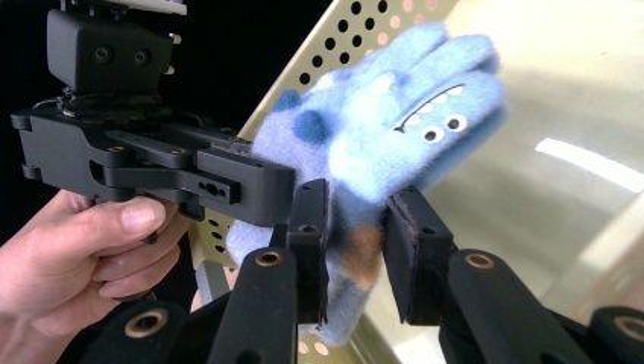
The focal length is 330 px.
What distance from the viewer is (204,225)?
0.746 feet

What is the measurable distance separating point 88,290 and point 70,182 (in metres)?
0.075

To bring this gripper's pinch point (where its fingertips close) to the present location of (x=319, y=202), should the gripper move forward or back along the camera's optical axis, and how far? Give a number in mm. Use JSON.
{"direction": "back", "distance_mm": 28}

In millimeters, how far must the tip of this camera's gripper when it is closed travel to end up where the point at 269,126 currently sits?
42

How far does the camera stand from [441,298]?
0.074m

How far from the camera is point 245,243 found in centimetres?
13.0

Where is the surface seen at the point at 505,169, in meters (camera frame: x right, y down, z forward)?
(0.101, -0.007, 0.180)

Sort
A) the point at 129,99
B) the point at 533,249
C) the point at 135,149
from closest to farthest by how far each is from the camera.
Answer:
the point at 135,149 < the point at 533,249 < the point at 129,99

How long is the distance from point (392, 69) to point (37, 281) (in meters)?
0.186

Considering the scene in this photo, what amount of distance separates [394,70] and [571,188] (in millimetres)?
106

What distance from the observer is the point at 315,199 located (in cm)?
8.6

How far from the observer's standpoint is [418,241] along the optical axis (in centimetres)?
7.0

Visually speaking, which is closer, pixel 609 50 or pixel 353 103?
pixel 353 103

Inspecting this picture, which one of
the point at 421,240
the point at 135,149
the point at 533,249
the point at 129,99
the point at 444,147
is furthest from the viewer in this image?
the point at 129,99

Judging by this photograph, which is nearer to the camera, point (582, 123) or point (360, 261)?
point (360, 261)

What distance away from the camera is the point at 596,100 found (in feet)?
0.530

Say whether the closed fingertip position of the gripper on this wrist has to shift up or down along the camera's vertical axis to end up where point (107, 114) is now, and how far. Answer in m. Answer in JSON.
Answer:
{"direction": "up", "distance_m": 0.039}

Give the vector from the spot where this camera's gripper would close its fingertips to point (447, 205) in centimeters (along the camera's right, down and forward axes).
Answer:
(6.6, 0.8, 8.4)

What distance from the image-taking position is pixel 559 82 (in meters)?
0.178

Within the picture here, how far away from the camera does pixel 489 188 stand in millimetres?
182

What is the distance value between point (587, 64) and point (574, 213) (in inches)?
3.29

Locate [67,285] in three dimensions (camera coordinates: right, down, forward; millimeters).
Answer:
(-126, 52, 162)

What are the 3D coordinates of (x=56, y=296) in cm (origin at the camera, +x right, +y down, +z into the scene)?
(-13.2, 5.7, 16.4)

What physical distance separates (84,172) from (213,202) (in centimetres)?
5.6

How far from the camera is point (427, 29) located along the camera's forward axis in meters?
0.122

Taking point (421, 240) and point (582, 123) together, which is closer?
point (421, 240)
